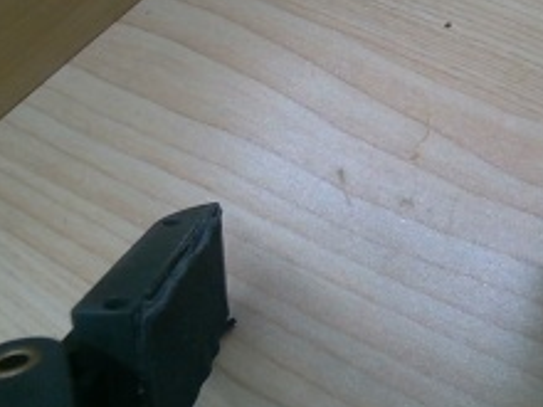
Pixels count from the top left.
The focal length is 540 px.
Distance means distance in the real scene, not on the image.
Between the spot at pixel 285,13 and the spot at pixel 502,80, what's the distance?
That's roughly 2.4 inches.
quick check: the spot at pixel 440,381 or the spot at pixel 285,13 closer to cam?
I'd say the spot at pixel 440,381.
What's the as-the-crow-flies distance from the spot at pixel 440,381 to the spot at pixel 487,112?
2.6 inches or so.
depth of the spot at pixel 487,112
Roughly 4.9 inches from the viewpoint.
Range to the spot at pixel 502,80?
About 5.0 inches.
